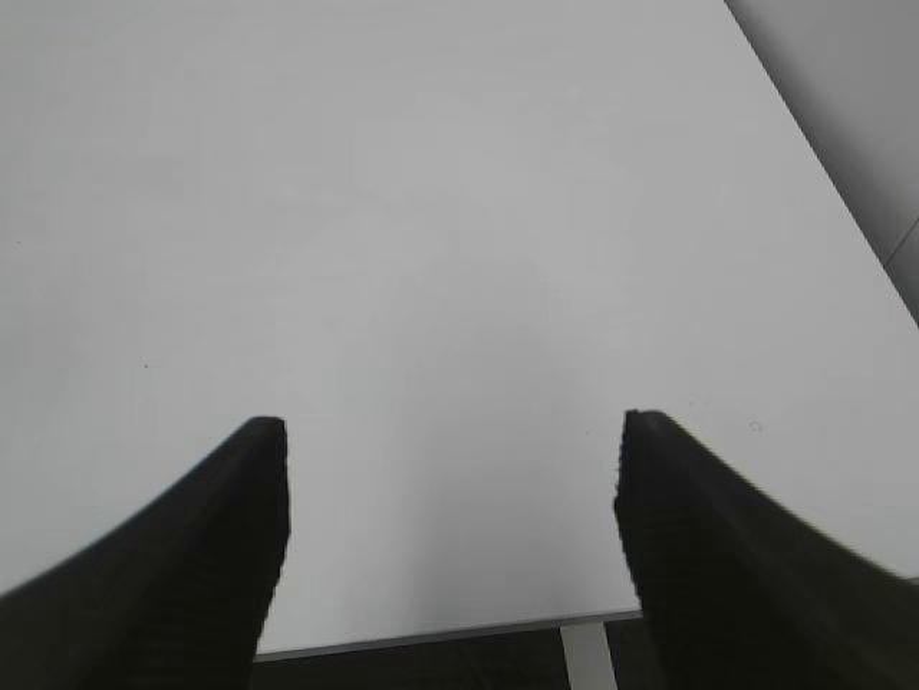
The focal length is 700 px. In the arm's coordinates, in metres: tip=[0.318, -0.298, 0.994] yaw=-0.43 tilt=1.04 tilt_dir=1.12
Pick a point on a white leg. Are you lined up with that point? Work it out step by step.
White leg: pixel (589, 660)
Going straight down, the gripper lands at: (424, 680)
Offset right in the picture ≈ 0.073 m
Offset up in the picture ≈ 0.008 m
Picture right, in the arm's axes = (cos(yaw), sin(yaw)) = (cos(-0.43), sin(-0.43)) = (0.909, -0.417)
Picture up, in the arm's axes = (-sin(yaw), cos(yaw)) = (0.417, 0.909)
Move = offset right · picture right + offset up · picture up = 0.073 · (0.909, -0.417) + 0.008 · (0.417, 0.909) = (0.070, -0.023) m
New position = tip + move = (0.318, -0.298) + (0.070, -0.023) = (0.388, -0.321) m
Length of the move = √(0.070² + (-0.023)²) = 0.074 m
Lined up (within 0.02 m)? 0.074 ≥ 0.02, so no
